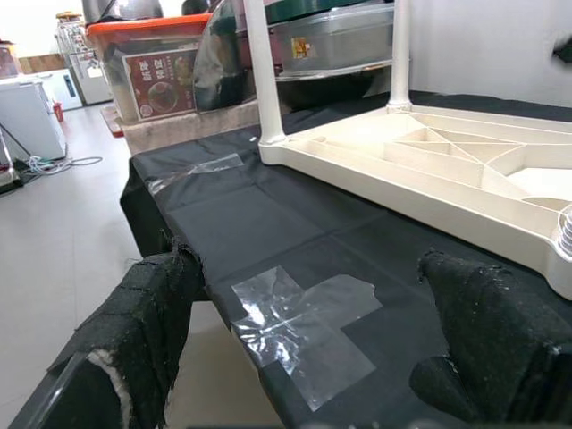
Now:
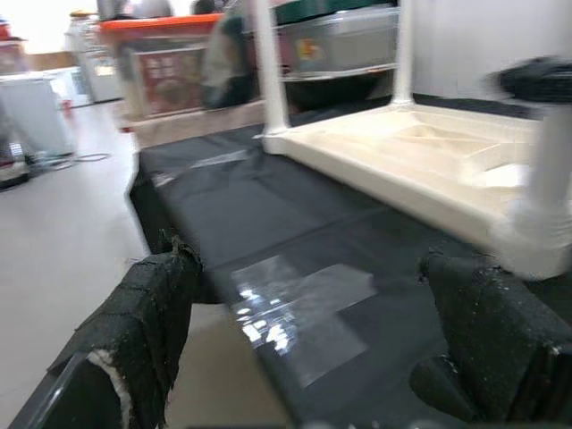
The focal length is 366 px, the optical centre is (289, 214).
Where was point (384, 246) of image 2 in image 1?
[388, 254]
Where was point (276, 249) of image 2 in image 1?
[277, 260]
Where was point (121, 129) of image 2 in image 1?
[113, 133]
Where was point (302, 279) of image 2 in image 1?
[304, 292]
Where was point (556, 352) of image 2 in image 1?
on the gripper
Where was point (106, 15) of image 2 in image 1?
[93, 17]
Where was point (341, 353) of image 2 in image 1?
[349, 373]
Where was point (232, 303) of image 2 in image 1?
[234, 319]
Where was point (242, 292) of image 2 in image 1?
[243, 307]
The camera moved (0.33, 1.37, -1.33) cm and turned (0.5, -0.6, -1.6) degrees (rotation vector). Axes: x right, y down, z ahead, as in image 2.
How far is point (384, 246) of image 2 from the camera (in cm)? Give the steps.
In image 1: (388, 254)
Lens distortion: small
With the camera's turn undone = (388, 254) rotated by (-0.5, 0.6, 1.6) degrees = (391, 260)
Shift in y = 260 - 246 = 14 px
Pixels from centre = 260 - 214 = 46 px
Depth = (focal length * move down - pixels from centre * move ahead) / shift = (366 * 1.37 - 46 * (-1.33)) / 14 = (501.42 - (-61.18)) / 14 = 562.6 / 14 = 40.2 cm
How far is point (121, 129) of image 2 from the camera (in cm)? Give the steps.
In image 1: (113, 133)
Lens distortion: small
With the camera's turn undone = (113, 133) rotated by (-0.5, 0.6, 1.6) degrees = (120, 132)
Shift in y = 132 - 129 = 3 px, too small to triangulate
Estimated depth: about 115.4 cm
